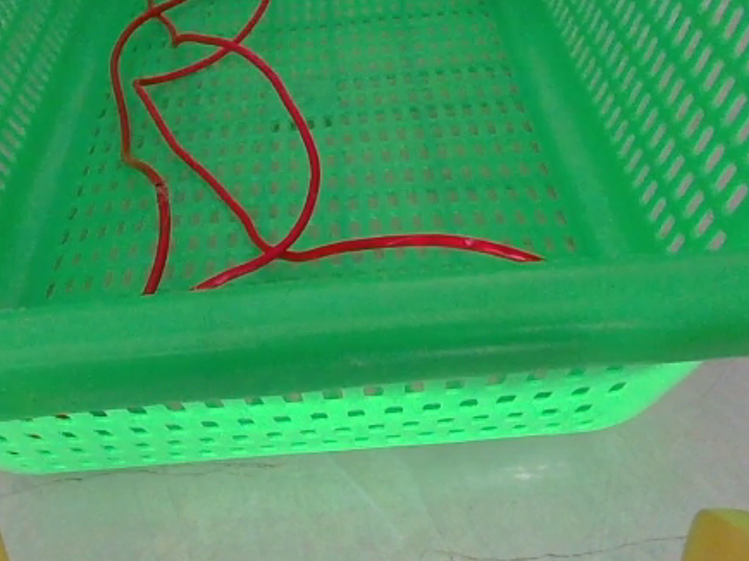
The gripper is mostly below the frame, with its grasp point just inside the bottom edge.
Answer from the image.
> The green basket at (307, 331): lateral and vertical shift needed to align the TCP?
0.5 cm to the left, 3.2 cm up
